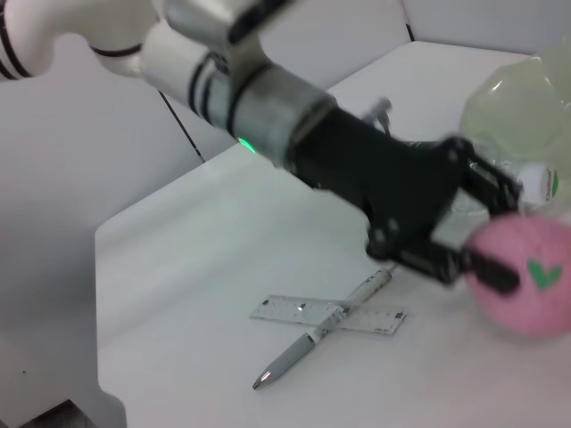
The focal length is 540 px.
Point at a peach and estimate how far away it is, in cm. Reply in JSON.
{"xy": [522, 279], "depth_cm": 29.1}
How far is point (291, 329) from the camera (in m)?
0.438
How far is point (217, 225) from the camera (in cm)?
66.5
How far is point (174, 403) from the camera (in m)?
0.428
